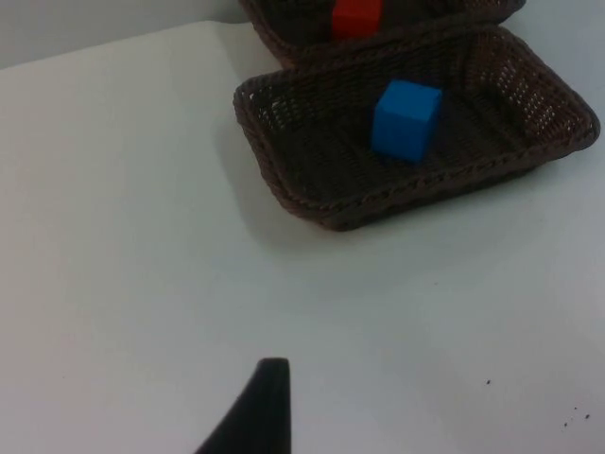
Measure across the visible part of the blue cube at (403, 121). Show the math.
Physical span ≈ 6.9 cm
Opposite edges: (395, 156), (413, 83)
Span in pixels = sqrt((413 - 395)^2 + (156 - 83)^2) = 75 px
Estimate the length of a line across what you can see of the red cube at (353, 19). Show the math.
Physical span ≈ 4.9 cm
Opposite edges: (333, 19), (379, 19)
Span in pixels = 379 - 333 = 46 px
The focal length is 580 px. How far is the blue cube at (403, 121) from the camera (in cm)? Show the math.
Depth = focal length * physical span / span in pixels = 580 * 6.9 / 75 = 53.4 cm
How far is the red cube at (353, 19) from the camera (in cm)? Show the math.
Depth = focal length * physical span / span in pixels = 580 * 4.9 / 46 = 61.8 cm
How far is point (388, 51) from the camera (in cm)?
57.8
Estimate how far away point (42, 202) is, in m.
0.543
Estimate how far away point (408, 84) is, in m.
0.541
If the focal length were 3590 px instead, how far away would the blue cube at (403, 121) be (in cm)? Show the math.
Depth = focal length * physical span / span in pixels = 3590 * 6.9 / 75 = 330.3 cm
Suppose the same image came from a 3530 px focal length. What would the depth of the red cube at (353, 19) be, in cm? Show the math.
Depth = focal length * physical span / span in pixels = 3530 * 4.9 / 46 = 376.0 cm
